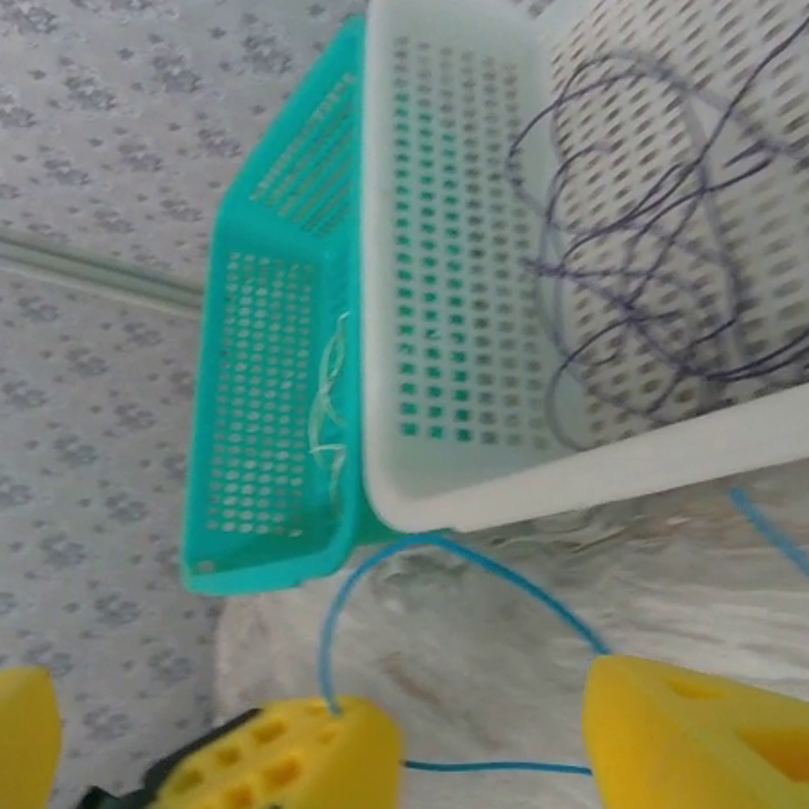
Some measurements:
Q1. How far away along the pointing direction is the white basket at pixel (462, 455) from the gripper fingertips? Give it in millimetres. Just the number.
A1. 225

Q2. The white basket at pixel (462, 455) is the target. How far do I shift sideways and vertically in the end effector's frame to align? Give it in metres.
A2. right by 0.071, down by 0.080

